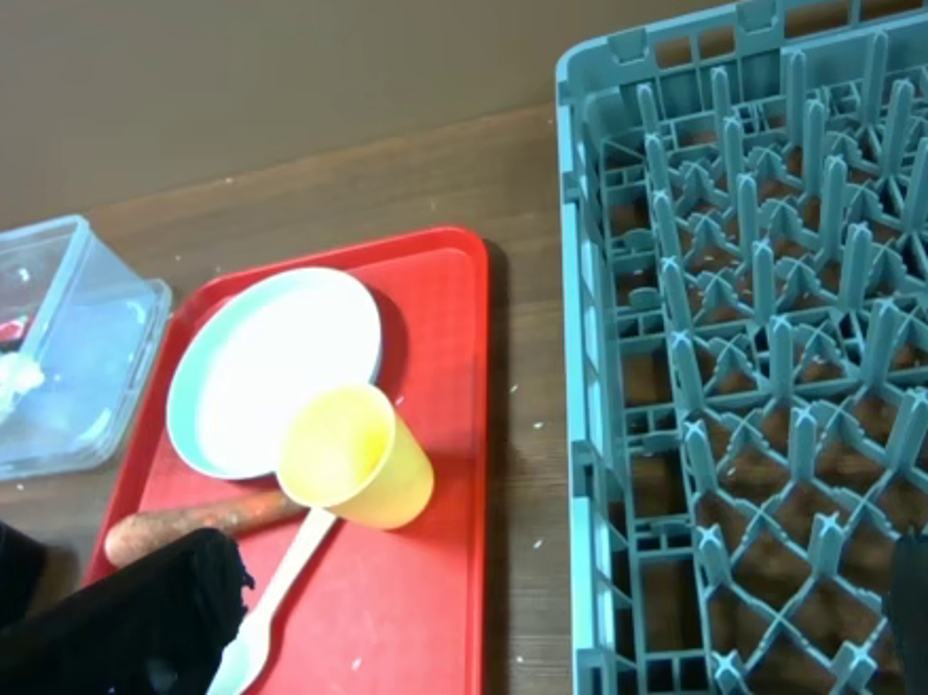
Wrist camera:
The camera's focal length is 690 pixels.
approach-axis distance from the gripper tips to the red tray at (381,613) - 233 mm
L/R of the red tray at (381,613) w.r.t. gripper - Left
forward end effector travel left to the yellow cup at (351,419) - 279 mm
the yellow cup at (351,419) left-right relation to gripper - Left
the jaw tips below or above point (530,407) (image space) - Below
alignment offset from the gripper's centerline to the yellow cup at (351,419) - Left: 128 mm; down: 160 mm
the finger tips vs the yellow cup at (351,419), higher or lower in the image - Lower
